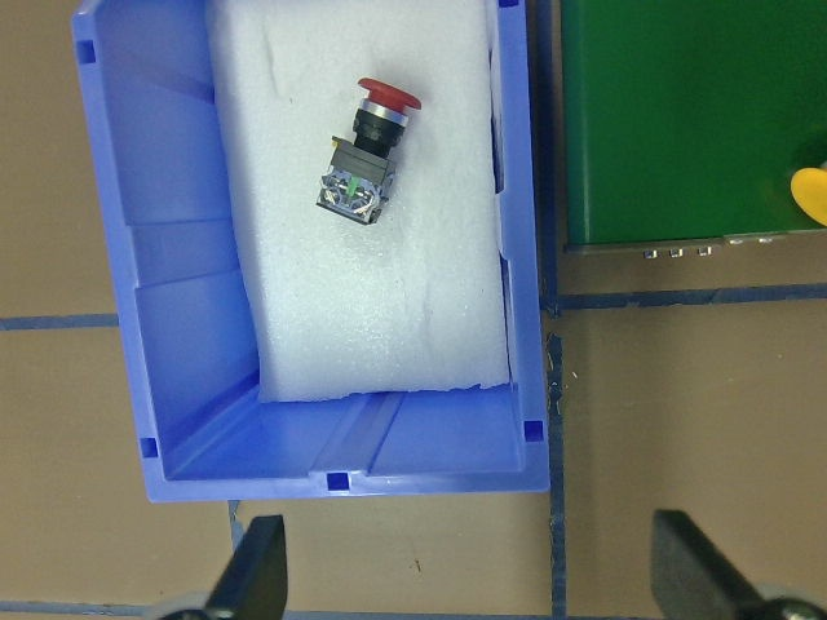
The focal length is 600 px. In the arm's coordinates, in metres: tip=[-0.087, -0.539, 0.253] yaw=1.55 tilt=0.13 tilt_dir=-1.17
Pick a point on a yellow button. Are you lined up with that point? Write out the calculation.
Yellow button: at (808, 184)
Spot straight below the gripper: (477, 347)
Gap right in the picture ≈ 0.166 m
Gap up in the picture ≈ 0.096 m
Picture right, in the arm's axes = (cos(yaw), sin(yaw)) = (cos(1.55), sin(1.55)) = (0.021, 1.000)
Picture up, in the arm's axes = (-sin(yaw), cos(yaw)) = (-1.000, 0.021)
Move = gap right * picture right + gap up * picture up = 0.166 * (0.021, 1.000) + 0.096 * (-1.000, 0.021) = (-0.093, 0.168) m
New position = tip + move = (-0.087, -0.539) + (-0.093, 0.168) = (-0.180, -0.371) m
Distance to move = sqrt((-0.093)^2 + 0.168^2) = 0.192 m
Lined up (within 0.02 m)? 0.192 >= 0.02, so no
